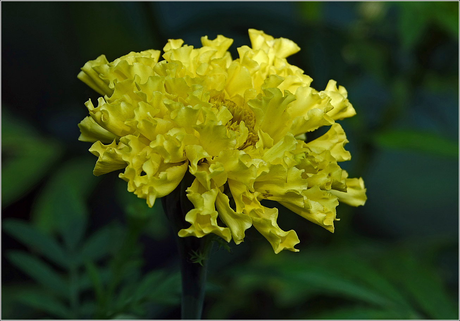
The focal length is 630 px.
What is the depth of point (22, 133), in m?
0.288
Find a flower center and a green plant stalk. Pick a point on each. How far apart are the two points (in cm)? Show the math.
Flower center: pixel (238, 118), depth: about 15.6 cm
Green plant stalk: pixel (187, 251), depth: about 15.6 cm
Gap across the image: about 3.5 cm
Depth gap = 15.6 - 15.6 = 0.0 cm
Straight-line distance = sqrt(gap across the image^2 + depth gap^2) = sqrt(3.5^2 + 0.0^2) = 3.5 cm
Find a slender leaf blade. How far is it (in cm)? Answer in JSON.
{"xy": [39, 271], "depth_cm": 19.4}
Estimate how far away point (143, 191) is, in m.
0.137
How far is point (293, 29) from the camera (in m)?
0.260
